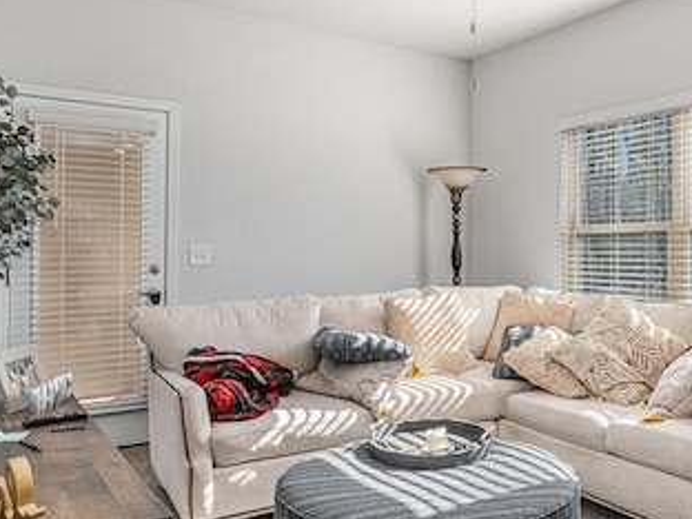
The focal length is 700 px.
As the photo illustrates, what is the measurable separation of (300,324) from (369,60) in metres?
2.30

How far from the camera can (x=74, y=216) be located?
4246 millimetres

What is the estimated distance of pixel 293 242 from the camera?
4.88m

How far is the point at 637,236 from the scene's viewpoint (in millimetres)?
4114

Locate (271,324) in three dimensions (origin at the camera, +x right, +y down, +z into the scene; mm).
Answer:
(-362, 336, 3694)

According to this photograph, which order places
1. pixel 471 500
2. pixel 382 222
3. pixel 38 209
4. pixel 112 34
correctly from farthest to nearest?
pixel 382 222
pixel 112 34
pixel 38 209
pixel 471 500

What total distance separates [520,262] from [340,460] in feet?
9.55

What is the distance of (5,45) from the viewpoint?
4.09 m

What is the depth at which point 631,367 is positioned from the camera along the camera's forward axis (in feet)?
10.5

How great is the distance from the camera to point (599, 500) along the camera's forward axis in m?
2.92

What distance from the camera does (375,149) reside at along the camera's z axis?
16.9ft

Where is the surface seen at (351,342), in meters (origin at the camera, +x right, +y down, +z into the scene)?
(0.04, 0.41, 3.45)

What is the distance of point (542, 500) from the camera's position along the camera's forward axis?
2.03 meters

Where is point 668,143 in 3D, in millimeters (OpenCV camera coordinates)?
(1909, -688, 3886)

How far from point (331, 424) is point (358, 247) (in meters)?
2.12

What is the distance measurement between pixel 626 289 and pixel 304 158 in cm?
233

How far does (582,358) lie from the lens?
339 cm

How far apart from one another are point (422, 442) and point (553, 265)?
2498mm

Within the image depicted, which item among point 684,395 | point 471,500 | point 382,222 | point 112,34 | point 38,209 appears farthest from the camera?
point 382,222

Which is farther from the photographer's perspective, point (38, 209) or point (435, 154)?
point (435, 154)

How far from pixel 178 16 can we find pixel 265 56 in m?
0.58

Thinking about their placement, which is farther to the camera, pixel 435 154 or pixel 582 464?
pixel 435 154
